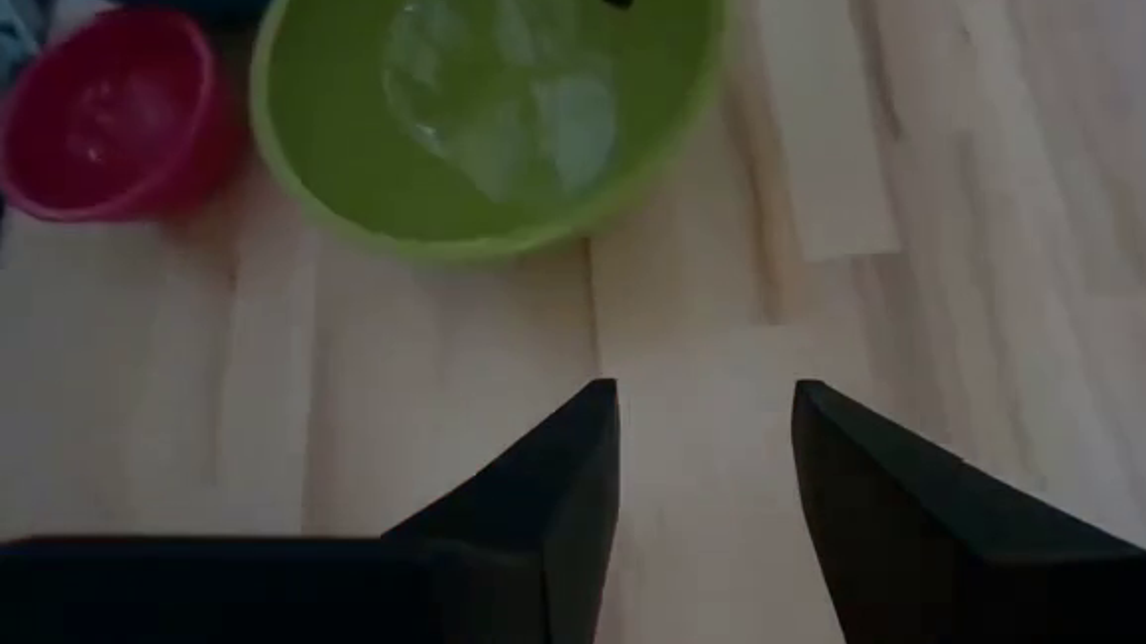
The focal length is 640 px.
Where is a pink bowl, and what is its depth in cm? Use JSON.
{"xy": [125, 121], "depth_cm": 34.1}
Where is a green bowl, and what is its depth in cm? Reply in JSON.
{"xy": [478, 102], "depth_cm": 31.0}
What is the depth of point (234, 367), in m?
0.312
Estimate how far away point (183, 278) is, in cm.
33.3
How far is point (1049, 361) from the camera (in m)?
0.254
